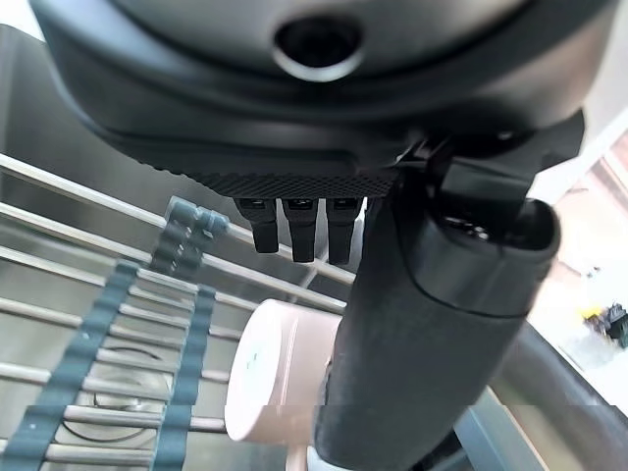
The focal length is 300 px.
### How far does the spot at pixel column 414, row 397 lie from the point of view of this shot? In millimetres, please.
Depth: 82 mm.

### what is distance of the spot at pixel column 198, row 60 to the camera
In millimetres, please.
Roughly 46 mm.

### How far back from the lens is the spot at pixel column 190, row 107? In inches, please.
It's about 2.0 in away.

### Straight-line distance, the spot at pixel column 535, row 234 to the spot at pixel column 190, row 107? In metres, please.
Looks like 0.072 m.

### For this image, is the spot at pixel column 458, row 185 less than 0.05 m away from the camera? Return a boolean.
false

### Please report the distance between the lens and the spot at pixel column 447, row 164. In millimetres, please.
It's roughly 62 mm from the lens.

